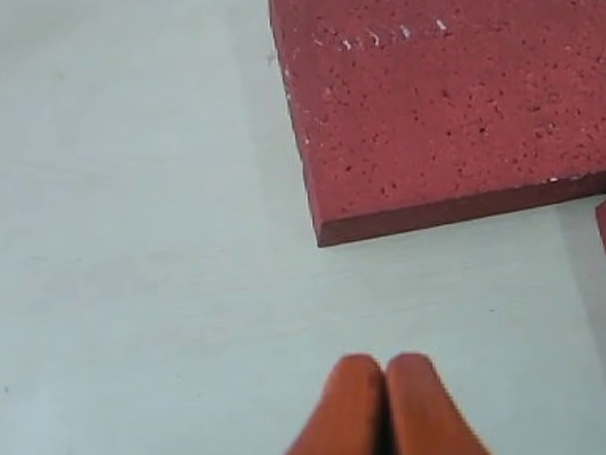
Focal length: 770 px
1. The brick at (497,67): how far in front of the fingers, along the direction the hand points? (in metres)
about 0.219 metres
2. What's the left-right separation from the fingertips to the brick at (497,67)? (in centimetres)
right by 4.9 centimetres
